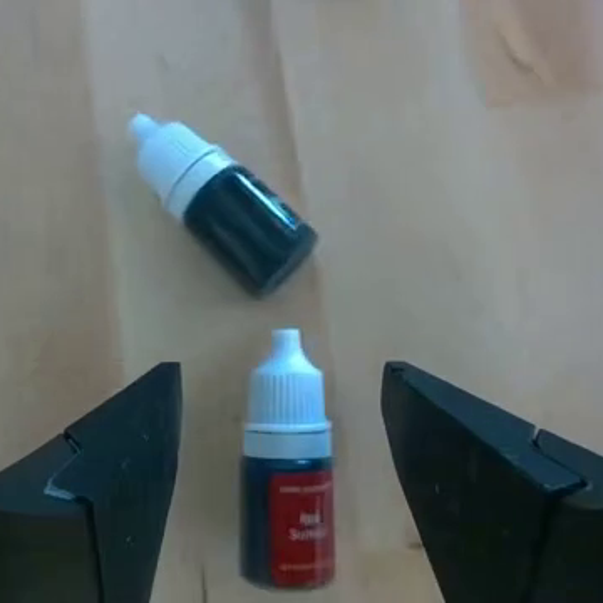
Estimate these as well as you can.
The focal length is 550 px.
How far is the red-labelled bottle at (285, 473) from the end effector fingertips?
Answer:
1.6 cm
